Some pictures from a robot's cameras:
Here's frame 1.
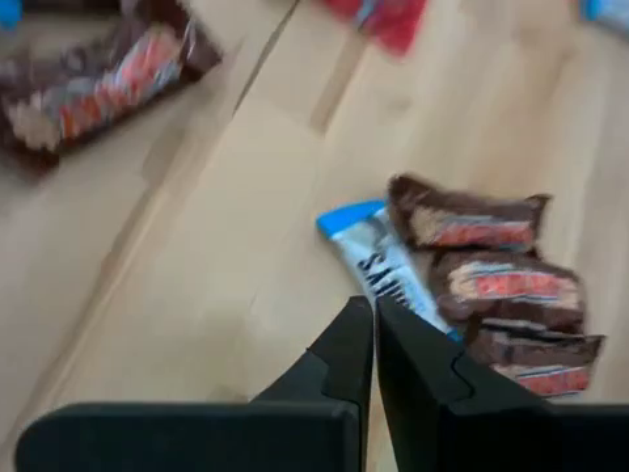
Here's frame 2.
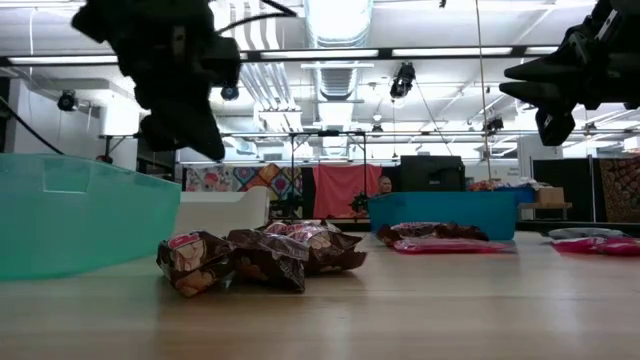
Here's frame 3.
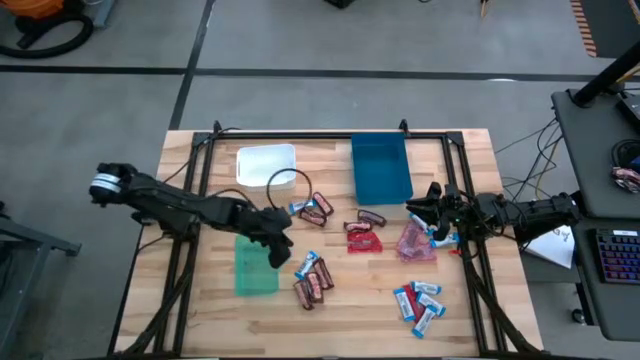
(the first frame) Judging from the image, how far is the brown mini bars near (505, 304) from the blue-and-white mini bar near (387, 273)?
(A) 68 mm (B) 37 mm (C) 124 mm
A
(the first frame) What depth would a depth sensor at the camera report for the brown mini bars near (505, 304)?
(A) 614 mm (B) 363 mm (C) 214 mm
C
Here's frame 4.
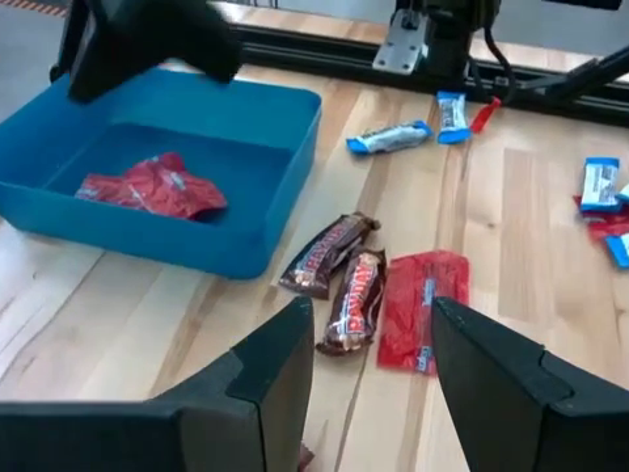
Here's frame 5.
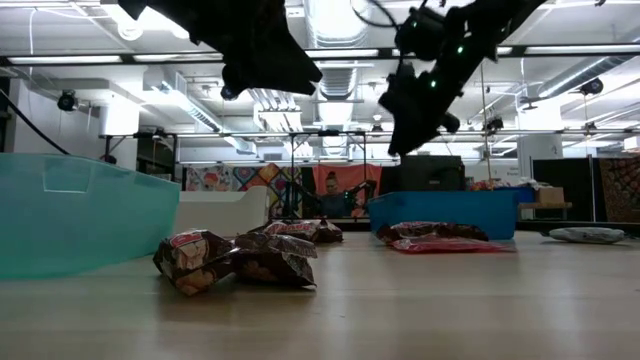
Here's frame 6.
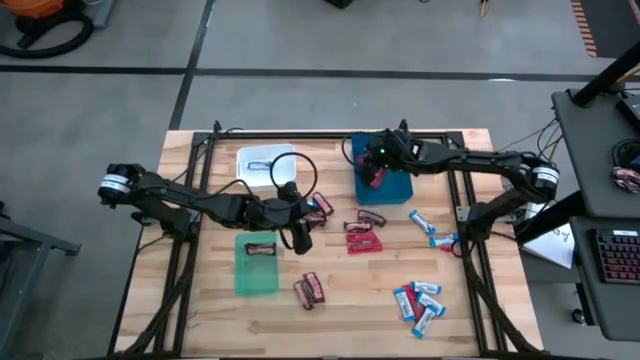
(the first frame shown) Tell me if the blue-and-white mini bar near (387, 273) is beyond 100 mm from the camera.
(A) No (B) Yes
B
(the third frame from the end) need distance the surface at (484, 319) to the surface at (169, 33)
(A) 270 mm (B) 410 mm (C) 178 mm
C
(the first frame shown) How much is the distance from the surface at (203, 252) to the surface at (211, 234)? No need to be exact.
9 mm
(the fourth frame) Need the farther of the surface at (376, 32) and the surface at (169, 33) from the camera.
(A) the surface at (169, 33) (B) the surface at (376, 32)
B
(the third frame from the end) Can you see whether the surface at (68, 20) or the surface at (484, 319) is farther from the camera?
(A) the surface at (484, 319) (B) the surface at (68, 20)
B
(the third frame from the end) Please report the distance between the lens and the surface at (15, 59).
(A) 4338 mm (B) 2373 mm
B
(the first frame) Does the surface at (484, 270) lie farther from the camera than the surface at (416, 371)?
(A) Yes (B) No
A
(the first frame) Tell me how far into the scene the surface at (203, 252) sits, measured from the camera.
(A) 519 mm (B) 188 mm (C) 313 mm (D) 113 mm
B
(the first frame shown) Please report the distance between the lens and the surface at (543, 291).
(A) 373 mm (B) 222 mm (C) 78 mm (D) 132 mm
B
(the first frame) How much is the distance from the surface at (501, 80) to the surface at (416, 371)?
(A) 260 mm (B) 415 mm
A
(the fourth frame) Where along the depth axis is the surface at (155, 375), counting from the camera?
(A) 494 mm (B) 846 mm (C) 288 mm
C
